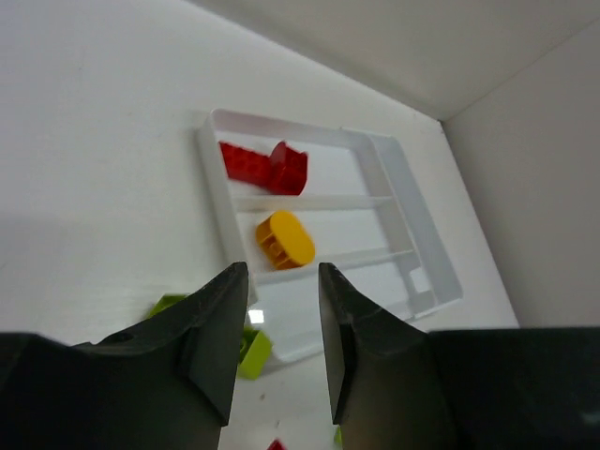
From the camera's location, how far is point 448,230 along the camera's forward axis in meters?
0.654

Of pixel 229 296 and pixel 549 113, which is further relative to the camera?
pixel 549 113

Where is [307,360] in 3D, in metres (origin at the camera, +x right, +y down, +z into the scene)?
(0.006, 0.131, 0.368)

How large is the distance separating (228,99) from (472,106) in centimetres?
62.4

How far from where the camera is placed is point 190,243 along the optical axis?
342 mm

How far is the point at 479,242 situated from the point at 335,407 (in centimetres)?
69.6

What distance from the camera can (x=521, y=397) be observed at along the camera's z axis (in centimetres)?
3.0

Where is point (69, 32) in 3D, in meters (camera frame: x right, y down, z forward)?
(-0.226, -0.193, 0.354)

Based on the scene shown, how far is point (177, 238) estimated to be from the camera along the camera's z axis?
336 mm

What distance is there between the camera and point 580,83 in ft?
2.189

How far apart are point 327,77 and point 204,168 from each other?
33.3 centimetres

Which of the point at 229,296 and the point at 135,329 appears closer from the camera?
the point at 135,329

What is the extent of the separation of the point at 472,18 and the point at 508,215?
0.382m

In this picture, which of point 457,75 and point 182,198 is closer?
point 182,198

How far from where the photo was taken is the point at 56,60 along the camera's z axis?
33.4cm

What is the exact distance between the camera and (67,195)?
0.293 meters

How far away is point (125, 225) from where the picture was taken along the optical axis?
12.28 inches

